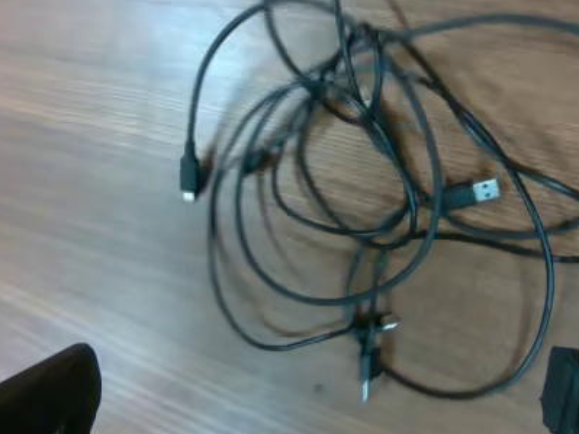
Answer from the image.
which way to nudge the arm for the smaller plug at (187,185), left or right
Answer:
Easy: left.
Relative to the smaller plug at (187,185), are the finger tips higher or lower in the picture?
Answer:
In the picture, the finger tips appear lower than the smaller plug at (187,185).
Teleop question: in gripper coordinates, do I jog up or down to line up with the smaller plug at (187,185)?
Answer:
To aim directly at the smaller plug at (187,185), the end effector must shift, in its own frame, down.
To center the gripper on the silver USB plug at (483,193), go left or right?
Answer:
Pretty sure it's right.
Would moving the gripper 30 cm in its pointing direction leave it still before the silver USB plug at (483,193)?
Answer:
no
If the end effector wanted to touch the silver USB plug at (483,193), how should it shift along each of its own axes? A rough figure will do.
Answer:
Move 8 cm to the right, 3 cm down and 16 cm forward.
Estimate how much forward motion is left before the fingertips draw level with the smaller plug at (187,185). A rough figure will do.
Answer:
21 cm from the fingertips.
